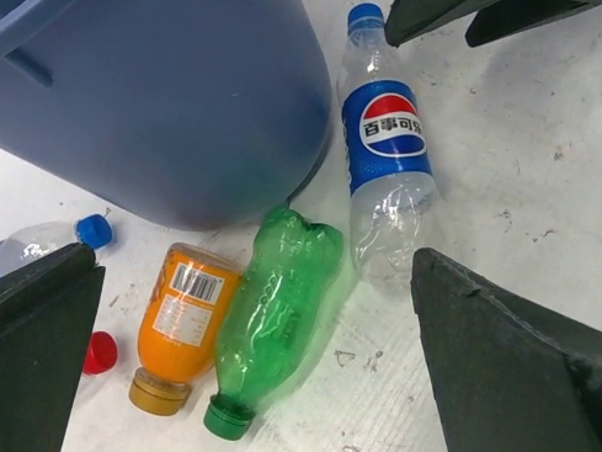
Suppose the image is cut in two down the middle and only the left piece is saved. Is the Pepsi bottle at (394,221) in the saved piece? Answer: no
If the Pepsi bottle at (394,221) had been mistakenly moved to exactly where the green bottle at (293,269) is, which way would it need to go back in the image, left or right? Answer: right
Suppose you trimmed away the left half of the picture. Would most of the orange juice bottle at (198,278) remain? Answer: no
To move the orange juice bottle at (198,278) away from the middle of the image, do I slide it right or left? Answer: left
